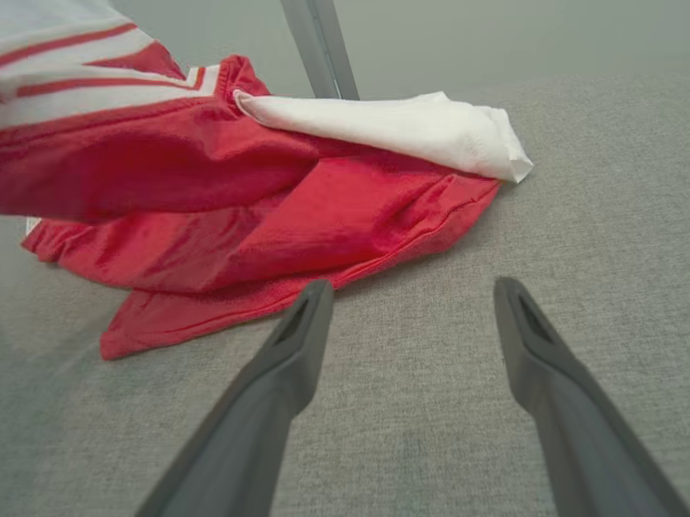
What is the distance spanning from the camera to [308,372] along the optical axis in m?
0.09

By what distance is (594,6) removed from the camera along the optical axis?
1.809 ft

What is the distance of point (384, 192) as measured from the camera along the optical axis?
0.688 feet

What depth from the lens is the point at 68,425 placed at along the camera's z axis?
0.20m

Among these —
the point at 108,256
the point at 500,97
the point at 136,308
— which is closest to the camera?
the point at 136,308

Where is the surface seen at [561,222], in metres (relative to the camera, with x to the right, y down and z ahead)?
(0.111, -0.018, 0.197)

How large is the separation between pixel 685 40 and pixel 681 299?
25.90 inches

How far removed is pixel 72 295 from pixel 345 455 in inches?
8.44

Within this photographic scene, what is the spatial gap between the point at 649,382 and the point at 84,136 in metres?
0.22

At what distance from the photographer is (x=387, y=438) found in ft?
0.49

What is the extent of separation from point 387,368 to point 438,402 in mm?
26

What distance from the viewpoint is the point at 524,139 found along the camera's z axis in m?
0.27

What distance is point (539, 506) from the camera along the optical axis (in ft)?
0.39

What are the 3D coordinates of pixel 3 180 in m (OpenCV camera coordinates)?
(-0.120, -0.028, 0.156)

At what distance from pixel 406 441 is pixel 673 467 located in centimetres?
8.6

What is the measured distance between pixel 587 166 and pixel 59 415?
12.03 inches

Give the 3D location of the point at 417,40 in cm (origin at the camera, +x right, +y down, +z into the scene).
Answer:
(11.5, -34.3, 63.1)

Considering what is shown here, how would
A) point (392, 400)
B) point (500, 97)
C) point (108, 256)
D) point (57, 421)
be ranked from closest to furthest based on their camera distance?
point (392, 400)
point (57, 421)
point (108, 256)
point (500, 97)

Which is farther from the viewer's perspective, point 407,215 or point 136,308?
point 136,308

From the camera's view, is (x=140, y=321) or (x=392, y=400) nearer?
(x=392, y=400)

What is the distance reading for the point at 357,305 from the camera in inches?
7.74

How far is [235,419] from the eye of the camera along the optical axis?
0.231 ft

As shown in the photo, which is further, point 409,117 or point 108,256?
point 108,256
